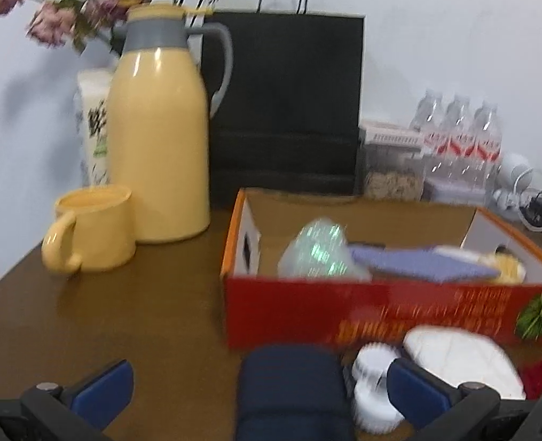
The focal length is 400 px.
[request] How far does the camera sit from the navy case near [293, 401]?
a: 1 in
b: 5 in
c: 9 in
d: 3 in
[reply] c: 9 in
[request] Would you say point [353, 123] or point [178, 415] is farther from the camera?
a: point [178, 415]
b: point [353, 123]
[reply] b: point [353, 123]
[request] Of point [242, 98] and point [211, 253], which one is farther from the camera?
a: point [211, 253]
b: point [242, 98]
[reply] b: point [242, 98]
[request] Camera-wise, point [338, 393] or point [338, 138], which is closer?
a: point [338, 393]
b: point [338, 138]
[reply] a: point [338, 393]
[request] how far away is point [497, 159] from the camera in this shot
a: 27 in
b: 54 in
[reply] a: 27 in
